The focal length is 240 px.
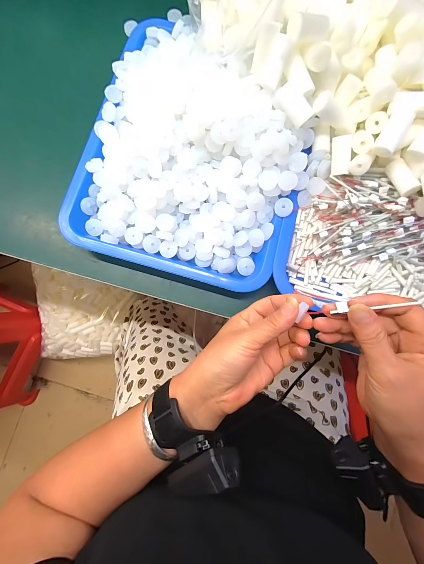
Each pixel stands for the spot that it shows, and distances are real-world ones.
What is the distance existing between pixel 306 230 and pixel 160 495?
0.314 metres

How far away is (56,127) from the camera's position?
1.262 feet

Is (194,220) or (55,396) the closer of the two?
(194,220)

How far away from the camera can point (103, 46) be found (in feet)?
1.344

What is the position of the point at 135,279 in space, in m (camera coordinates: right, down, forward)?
(-0.099, -0.004, 0.319)

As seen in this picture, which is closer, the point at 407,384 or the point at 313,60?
the point at 407,384

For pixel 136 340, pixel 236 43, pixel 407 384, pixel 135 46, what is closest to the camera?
pixel 407 384

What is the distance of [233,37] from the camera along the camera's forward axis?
10.67 inches

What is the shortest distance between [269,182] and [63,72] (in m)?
0.400

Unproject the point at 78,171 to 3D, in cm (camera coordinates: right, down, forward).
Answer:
(-16.5, -13.6, 30.1)

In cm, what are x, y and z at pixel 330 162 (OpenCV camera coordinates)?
(13.8, -14.0, 28.4)

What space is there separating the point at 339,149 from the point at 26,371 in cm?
114.4

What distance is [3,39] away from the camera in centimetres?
37.9

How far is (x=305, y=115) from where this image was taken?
0.254 metres

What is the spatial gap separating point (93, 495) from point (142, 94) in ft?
1.396

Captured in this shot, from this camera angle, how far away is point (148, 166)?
28.5 centimetres

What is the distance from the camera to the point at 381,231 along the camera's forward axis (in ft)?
0.934

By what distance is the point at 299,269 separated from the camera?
30.3 centimetres

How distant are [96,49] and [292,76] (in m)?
0.364

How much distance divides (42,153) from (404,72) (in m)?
0.463

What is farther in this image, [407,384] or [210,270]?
[210,270]

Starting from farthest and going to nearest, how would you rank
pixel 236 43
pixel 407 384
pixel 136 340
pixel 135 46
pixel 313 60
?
pixel 136 340
pixel 135 46
pixel 236 43
pixel 313 60
pixel 407 384

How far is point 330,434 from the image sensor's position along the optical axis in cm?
41.5
